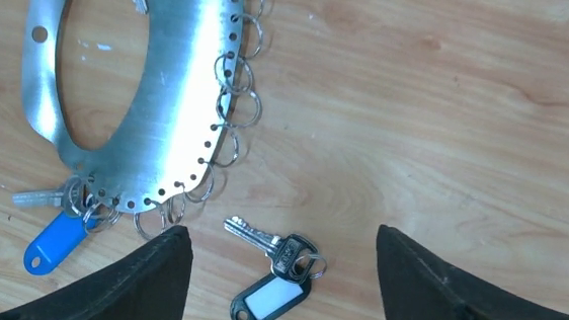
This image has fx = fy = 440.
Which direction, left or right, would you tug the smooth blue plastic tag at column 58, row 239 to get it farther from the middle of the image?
Left
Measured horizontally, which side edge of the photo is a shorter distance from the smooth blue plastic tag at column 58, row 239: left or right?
Left
